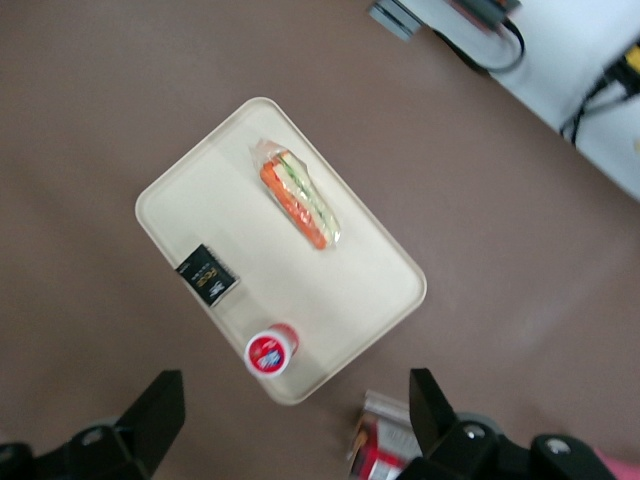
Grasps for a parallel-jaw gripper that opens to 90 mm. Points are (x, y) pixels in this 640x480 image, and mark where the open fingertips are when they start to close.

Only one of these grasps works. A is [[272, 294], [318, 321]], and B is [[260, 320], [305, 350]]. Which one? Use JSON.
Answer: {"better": "B", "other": "misses"}

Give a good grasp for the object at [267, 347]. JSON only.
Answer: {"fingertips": [[253, 326], [292, 372]]}

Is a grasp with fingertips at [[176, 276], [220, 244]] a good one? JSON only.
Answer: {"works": true}

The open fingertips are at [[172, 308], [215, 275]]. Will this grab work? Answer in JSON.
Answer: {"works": false, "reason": "finger_hits_object"}

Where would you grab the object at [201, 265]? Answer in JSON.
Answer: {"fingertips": [[192, 293], [229, 256]]}

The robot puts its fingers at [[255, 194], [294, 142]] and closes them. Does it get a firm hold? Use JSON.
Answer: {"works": true}

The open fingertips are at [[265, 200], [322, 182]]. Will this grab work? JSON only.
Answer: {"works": true}

